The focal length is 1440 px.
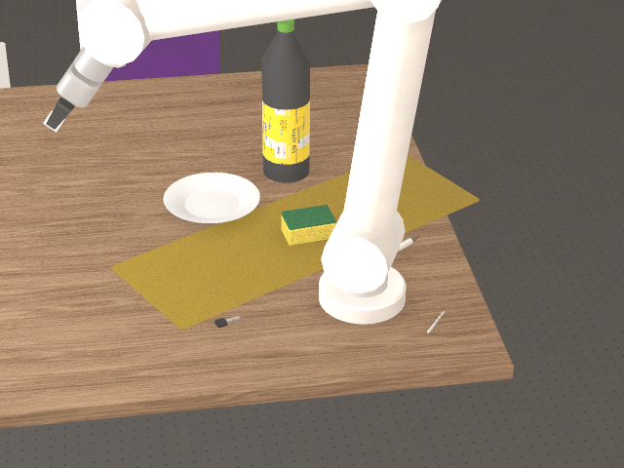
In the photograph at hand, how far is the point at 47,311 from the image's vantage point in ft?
7.713

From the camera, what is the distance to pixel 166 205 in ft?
8.501

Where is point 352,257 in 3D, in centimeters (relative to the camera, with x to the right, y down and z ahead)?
(6.4, 3.8, 227.0)

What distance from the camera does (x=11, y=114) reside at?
9.536ft

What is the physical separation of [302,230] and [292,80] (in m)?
0.279

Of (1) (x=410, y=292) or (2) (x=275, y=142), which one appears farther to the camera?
(2) (x=275, y=142)

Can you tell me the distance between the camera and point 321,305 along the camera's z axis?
2.362m

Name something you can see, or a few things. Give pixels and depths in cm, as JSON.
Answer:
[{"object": "bottle", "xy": [286, 107], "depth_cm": 260.5}, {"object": "plate", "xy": [212, 197], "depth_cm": 264.0}]

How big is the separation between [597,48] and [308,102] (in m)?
2.375

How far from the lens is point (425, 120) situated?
4.353 meters

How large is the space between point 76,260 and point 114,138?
0.424 metres

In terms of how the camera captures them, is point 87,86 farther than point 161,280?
No

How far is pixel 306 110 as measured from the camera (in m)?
2.633

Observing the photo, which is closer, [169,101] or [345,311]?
[345,311]

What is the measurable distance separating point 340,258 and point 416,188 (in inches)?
17.56

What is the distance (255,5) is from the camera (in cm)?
211.1

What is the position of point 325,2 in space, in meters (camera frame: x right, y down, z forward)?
(0.019, -0.334, 2.073)

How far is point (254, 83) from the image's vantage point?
302.8 centimetres
